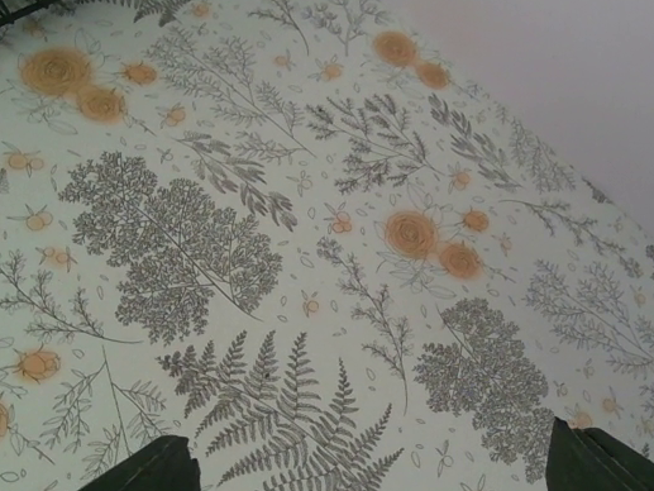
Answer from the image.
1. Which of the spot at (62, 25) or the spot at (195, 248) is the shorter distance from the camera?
the spot at (195, 248)
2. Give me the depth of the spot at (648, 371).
approximately 14.9 inches
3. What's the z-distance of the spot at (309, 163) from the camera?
approximately 16.1 inches
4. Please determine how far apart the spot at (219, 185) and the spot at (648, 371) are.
approximately 13.4 inches
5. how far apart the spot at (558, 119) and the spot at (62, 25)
approximately 15.4 inches
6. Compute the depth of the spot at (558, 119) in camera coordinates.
approximately 17.2 inches
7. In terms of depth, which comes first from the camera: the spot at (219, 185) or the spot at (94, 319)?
the spot at (94, 319)
